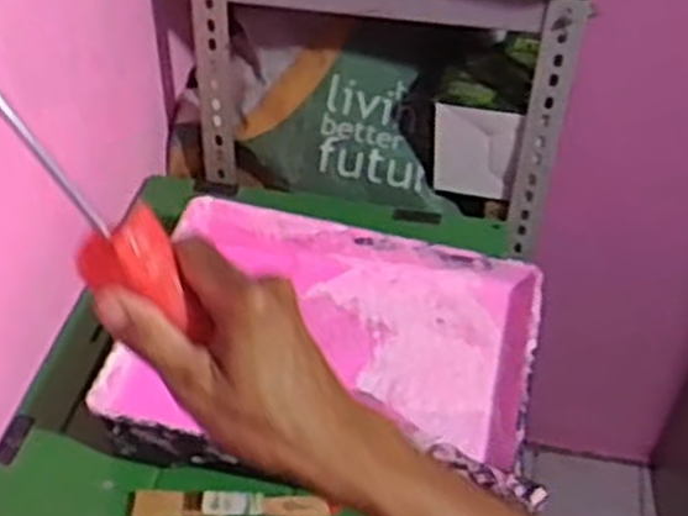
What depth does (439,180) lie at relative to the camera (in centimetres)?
115.5

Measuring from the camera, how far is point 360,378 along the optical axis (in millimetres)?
911

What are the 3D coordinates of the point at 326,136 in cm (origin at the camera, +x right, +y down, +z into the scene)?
(-2.0, -14.0, 113.8)

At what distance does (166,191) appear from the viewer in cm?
110.1

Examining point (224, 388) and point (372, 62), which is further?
point (372, 62)

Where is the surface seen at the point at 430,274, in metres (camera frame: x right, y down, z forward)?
(0.085, 0.016, 0.986)

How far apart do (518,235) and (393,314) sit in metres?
0.26

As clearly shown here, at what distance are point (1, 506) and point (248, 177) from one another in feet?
1.61

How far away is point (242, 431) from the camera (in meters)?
0.41

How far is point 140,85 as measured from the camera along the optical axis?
111.4 centimetres

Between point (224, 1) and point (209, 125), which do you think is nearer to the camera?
point (224, 1)

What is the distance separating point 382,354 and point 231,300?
1.699 ft

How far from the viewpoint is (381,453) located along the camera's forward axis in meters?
0.43

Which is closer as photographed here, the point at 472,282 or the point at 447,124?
the point at 472,282

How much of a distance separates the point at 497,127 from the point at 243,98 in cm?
29.7

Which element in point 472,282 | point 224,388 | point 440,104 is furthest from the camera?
point 440,104

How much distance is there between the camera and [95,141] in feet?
3.25

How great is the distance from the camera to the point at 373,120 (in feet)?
3.77

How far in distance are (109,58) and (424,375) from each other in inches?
17.86

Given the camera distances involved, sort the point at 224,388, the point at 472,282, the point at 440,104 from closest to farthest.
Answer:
the point at 224,388 < the point at 472,282 < the point at 440,104

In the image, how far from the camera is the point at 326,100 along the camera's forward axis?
44.42 inches

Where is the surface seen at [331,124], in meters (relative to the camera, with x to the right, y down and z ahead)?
(-0.014, -0.154, 1.137)

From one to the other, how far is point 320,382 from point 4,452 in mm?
542
